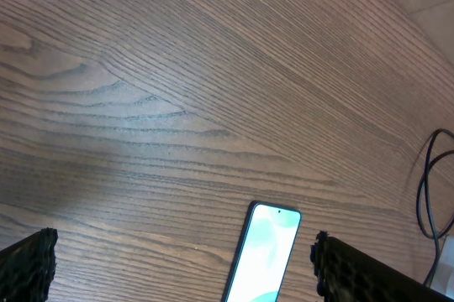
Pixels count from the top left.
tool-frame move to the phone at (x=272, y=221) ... 9.6 cm right; 13.3 cm down; 17.1 cm forward
